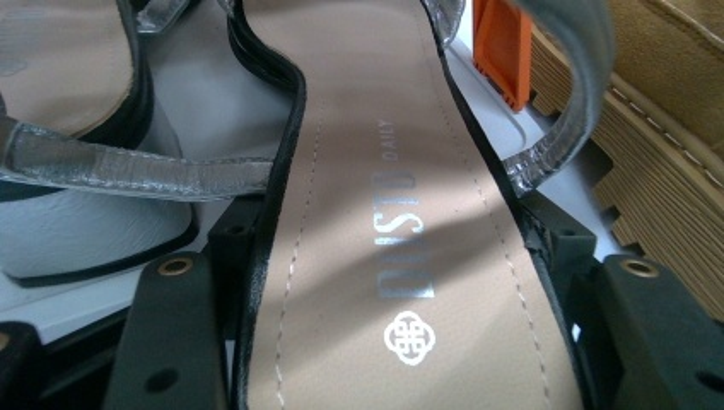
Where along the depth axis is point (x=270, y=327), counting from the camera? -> Approx. 5.9 centimeters
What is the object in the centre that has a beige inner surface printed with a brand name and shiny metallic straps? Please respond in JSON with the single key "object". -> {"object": "sandal"}
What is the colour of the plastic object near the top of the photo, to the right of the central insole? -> Orange
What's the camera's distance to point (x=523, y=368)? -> Approx. 5.7 centimeters
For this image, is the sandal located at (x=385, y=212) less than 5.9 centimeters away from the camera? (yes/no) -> No
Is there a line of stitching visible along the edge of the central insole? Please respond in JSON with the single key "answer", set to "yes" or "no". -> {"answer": "yes"}
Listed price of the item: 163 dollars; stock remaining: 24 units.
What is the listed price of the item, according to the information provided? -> The listed price of the item is 163 dollars.
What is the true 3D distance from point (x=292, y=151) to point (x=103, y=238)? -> Approx. 6.0 centimeters
